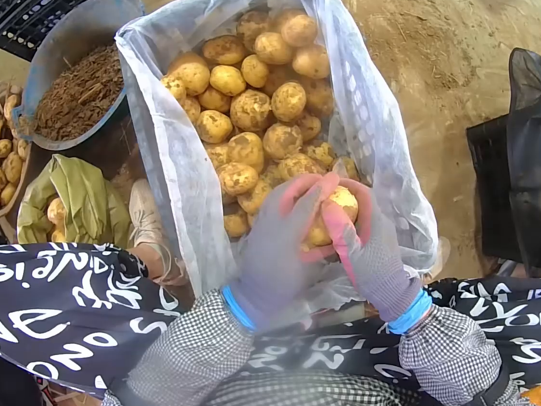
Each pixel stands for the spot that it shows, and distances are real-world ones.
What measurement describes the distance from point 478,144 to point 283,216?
0.61 m

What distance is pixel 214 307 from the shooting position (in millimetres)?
284

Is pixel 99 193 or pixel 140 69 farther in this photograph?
pixel 99 193

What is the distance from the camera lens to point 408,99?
2.084 feet

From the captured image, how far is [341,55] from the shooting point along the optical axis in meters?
0.40

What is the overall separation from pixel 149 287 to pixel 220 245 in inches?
5.00

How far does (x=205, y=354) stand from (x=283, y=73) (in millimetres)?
492

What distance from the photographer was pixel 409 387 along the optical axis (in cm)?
30.9

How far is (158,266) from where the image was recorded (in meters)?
0.56

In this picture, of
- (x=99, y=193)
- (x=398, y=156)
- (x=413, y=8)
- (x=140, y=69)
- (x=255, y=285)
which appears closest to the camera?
(x=255, y=285)

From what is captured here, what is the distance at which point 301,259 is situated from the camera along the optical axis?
27.9 centimetres

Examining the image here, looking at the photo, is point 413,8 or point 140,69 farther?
point 413,8

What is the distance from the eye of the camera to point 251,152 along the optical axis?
0.54 metres

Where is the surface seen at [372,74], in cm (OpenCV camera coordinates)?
(13.3, -17.8, 36.0)

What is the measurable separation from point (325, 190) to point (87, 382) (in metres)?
0.34

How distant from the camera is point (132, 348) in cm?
28.6

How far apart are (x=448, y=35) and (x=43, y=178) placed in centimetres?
109.5

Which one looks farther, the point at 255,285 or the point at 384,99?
the point at 384,99

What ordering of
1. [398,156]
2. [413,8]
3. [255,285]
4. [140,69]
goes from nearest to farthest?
[255,285] → [398,156] → [140,69] → [413,8]

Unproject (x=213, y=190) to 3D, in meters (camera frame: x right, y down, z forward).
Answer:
(-0.089, -0.019, 0.456)

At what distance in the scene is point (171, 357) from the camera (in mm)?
256

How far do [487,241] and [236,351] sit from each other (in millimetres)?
679

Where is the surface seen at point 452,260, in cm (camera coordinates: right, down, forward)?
(45.6, 13.8, 63.5)
